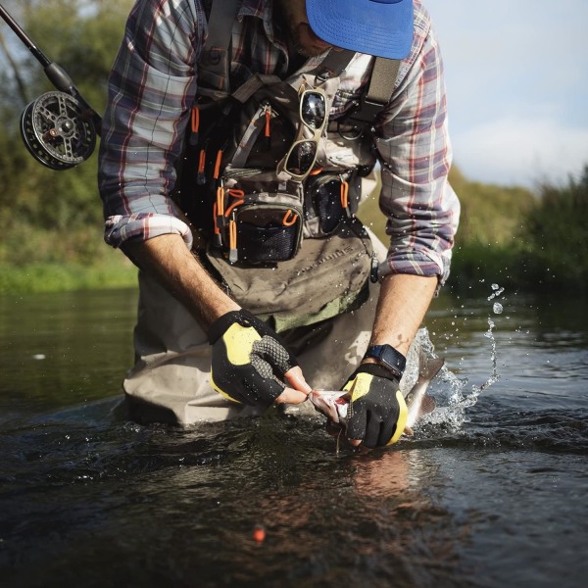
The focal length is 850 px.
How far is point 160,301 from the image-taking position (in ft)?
10.7

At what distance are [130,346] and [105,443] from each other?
343 cm

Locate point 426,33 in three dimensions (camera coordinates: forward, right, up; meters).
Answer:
(2.98, 0.47, 0.91)

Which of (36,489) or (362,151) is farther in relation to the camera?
(362,151)

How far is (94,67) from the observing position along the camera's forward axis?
1070 inches

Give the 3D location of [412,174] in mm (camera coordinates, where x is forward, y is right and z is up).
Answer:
(3111, 434, 437)

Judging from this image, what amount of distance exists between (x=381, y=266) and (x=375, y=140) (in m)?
0.48

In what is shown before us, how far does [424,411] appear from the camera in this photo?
3.01 meters

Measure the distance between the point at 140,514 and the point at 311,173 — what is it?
1570 millimetres

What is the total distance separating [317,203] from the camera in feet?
10.7

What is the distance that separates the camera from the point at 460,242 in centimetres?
1263

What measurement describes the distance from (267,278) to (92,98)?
81.2 feet

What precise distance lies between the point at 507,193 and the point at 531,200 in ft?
76.8

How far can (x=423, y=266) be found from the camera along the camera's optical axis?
2988 millimetres

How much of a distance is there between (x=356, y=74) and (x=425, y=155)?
40cm

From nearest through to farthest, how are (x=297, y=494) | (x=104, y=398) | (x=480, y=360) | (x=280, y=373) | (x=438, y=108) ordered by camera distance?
(x=297, y=494) < (x=280, y=373) < (x=438, y=108) < (x=104, y=398) < (x=480, y=360)

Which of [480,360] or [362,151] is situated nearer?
[362,151]

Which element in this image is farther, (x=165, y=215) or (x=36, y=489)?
(x=165, y=215)

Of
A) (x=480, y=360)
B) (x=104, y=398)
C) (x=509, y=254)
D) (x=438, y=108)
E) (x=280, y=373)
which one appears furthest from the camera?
(x=509, y=254)

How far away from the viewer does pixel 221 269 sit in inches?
124

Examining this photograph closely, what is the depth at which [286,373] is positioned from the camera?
255cm

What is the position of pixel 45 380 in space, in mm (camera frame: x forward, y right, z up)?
(4742, -1391, -486)

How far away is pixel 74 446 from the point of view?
2.87 m
